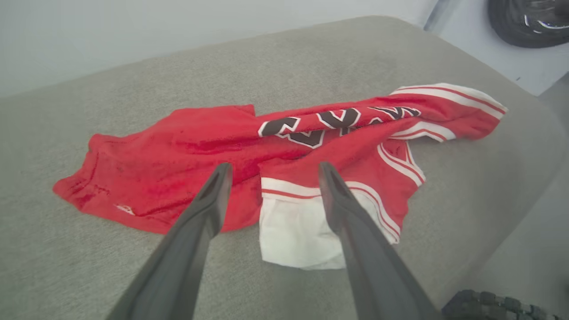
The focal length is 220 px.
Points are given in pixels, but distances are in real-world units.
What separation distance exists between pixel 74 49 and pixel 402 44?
72.1 centimetres

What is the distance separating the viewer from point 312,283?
0.19 metres

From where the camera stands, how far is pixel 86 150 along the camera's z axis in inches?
9.46

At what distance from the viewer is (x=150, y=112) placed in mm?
281

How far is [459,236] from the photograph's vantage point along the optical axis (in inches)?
8.80

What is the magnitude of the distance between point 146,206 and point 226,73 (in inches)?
9.21

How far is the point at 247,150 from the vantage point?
0.697 ft

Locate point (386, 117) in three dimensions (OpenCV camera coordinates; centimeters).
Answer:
(11.1, -3.8, 23.0)

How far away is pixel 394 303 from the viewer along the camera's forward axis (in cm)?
5.0

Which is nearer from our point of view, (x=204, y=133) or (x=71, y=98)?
(x=204, y=133)

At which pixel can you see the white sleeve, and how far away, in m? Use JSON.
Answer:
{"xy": [297, 240], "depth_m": 0.180}

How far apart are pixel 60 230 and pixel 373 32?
2.032ft

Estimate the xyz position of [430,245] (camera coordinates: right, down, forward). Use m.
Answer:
(0.151, 0.094, 0.215)

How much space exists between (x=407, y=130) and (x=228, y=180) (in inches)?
9.00

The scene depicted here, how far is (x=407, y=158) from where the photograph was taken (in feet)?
0.84

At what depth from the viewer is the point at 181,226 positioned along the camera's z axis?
0.227ft

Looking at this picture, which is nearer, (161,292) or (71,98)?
(161,292)
